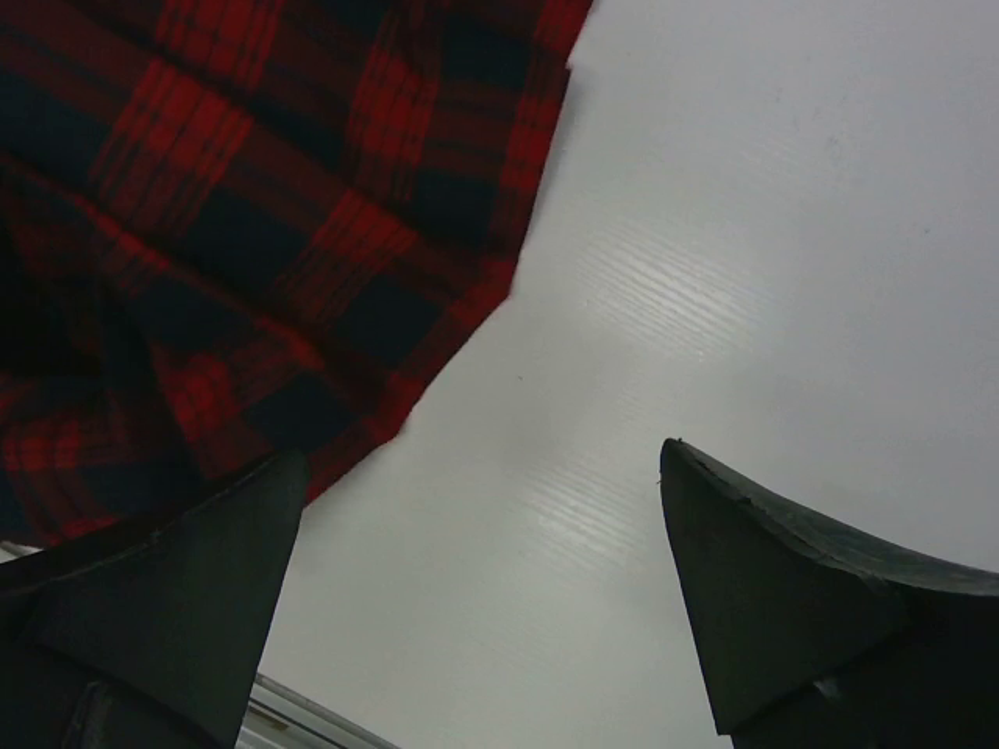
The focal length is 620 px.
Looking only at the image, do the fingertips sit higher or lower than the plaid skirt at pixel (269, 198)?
The fingertips are lower in the image.
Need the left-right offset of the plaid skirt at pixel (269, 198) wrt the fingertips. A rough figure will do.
Roughly 11 cm left.
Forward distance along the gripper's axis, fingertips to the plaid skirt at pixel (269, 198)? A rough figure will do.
Something like 18 cm.
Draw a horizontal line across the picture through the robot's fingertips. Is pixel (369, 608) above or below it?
In the picture, pixel (369, 608) is below the robot's fingertips.
